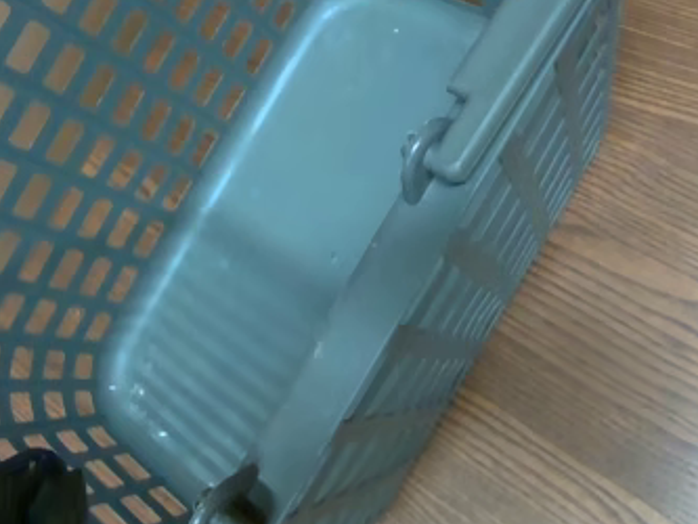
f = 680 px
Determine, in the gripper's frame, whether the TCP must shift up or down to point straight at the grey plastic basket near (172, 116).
down
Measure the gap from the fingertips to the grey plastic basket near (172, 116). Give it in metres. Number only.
0.39
